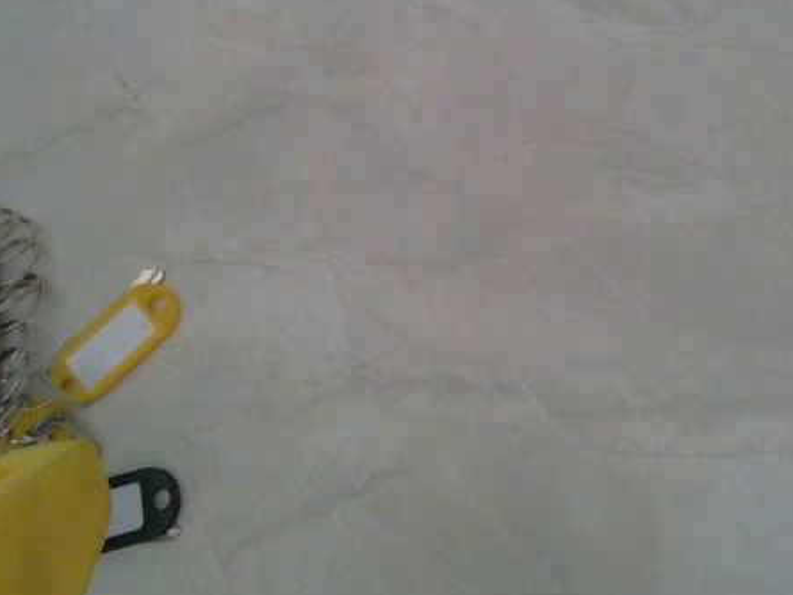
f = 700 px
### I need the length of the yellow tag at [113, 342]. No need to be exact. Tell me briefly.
around 5 cm

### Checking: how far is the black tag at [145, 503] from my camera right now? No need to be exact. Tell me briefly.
About 23 cm.

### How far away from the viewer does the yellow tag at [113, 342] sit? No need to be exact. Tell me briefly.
Roughly 24 cm from the viewpoint.

